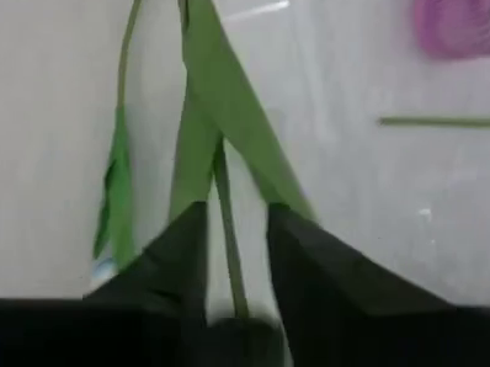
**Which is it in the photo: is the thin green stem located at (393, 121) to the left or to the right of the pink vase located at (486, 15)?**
left

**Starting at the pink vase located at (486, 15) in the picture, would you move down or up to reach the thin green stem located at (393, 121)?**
down

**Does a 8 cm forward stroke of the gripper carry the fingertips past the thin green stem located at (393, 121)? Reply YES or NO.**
NO

